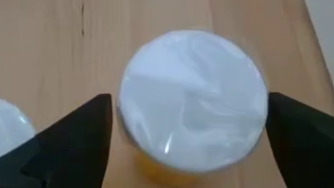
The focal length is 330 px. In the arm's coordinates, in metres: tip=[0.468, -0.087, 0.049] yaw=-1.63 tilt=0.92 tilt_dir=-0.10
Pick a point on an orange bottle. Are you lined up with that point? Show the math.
Orange bottle: pixel (192, 107)
Where the gripper would land if it went straight down: (197, 110)
Gap right in the image ≈ -0.005 m
Gap up in the image ≈ -0.005 m
Image right, in the arm's axes = (cos(yaw), sin(yaw)) = (cos(-1.63), sin(-1.63)) = (-0.059, -0.998)
Image up, in the arm's axes = (-sin(yaw), cos(yaw)) = (0.998, -0.059)
Move = gap right × image right + gap up × image up = -0.005 × (-0.059, -0.998) + (-0.005) × (0.998, -0.059) = (-0.005, 0.005) m
Goal = tip + move = (0.468, -0.087) + (-0.005, 0.005) = (0.463, -0.082) m
Length of the move = √((-0.005)² + 0.005²) = 0.007 m
Lined up (within 0.02 m)? 0.007 < 0.02, so yes
